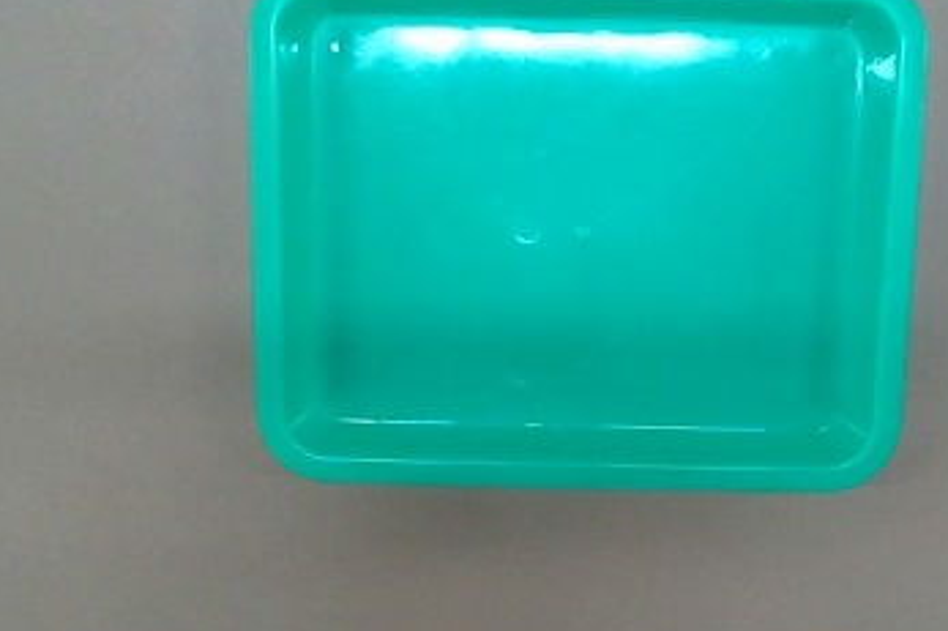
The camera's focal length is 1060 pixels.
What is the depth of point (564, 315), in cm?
56.0
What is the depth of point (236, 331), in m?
0.56
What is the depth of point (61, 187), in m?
0.55
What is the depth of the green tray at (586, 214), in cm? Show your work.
Real span ≈ 32.8 cm
Opposite edges: (254, 218), (912, 231)
Span in pixels = √((912 - 254)² + (231 - 218)²) = 658 px
Depth = focal length · real span / span in pixels = 1060 · 32.8 / 658 = 52.8 cm
